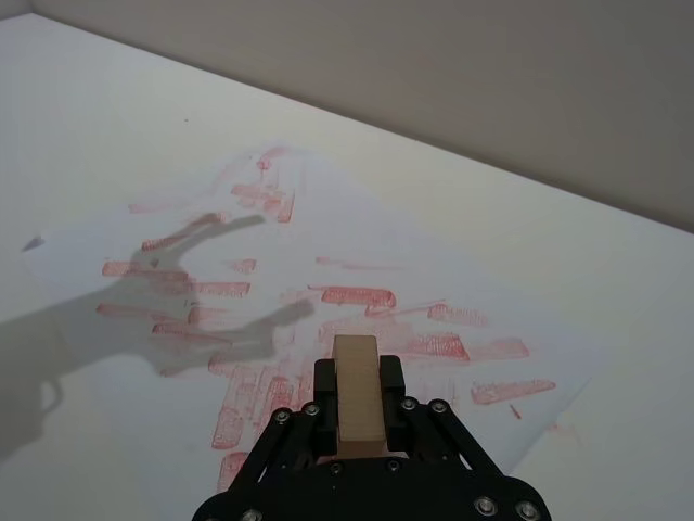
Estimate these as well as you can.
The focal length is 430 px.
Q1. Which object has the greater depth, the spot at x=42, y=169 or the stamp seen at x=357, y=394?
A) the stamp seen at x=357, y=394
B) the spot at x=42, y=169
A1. B)

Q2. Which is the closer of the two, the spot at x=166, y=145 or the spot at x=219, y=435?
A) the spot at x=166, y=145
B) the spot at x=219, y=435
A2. B)

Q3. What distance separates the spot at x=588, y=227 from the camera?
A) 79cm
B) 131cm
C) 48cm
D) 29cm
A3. D)

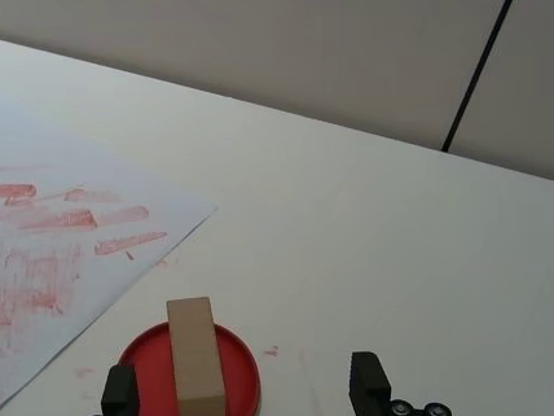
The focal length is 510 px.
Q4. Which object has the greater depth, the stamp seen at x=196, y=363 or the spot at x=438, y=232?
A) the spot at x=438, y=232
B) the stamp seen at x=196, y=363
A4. A)

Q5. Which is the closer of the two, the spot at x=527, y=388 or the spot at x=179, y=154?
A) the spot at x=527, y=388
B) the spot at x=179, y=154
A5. A)

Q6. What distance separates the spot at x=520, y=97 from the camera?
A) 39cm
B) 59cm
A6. A)

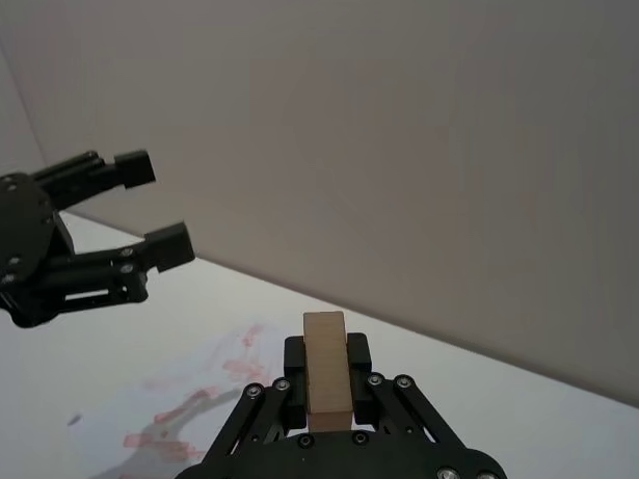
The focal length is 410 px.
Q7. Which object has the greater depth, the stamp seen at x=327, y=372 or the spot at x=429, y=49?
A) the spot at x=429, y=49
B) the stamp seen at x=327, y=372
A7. A)

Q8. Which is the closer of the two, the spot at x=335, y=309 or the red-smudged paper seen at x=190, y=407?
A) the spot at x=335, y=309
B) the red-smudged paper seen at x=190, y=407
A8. B)

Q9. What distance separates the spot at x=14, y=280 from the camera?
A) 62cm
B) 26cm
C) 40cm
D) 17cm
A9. D)

